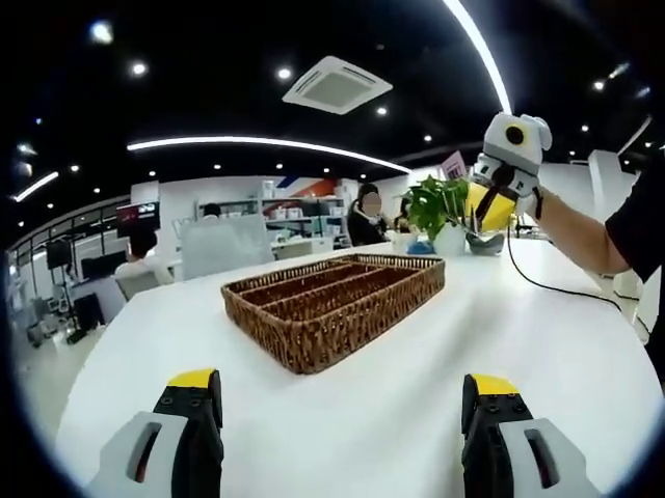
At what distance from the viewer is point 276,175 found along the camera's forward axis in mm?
4521

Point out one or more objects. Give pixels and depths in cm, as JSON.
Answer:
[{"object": "smooth white desk", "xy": [520, 321], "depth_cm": 21.6}, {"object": "brown woven wicker tray", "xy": [335, 301], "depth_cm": 31.1}]

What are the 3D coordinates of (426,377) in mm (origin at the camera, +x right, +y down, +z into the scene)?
(70, 92, 161)

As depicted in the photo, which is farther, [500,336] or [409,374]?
[500,336]

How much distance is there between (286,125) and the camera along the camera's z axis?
2.73m

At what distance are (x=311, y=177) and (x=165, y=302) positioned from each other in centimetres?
496.6

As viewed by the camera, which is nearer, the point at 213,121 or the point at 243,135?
the point at 213,121

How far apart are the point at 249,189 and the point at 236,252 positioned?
12.914 feet

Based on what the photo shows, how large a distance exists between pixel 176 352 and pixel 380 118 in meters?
3.59

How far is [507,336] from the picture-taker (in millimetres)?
191

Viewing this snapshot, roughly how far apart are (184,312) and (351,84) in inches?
97.55

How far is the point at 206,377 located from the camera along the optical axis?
0.275ft

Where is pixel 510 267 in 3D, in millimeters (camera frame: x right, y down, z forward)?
(482, -6, 502)

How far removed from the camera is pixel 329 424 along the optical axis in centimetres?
12.1

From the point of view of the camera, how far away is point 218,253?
0.91m

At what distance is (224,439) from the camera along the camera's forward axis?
3.82 inches

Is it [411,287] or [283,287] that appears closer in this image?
[411,287]

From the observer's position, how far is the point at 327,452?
0.10 m
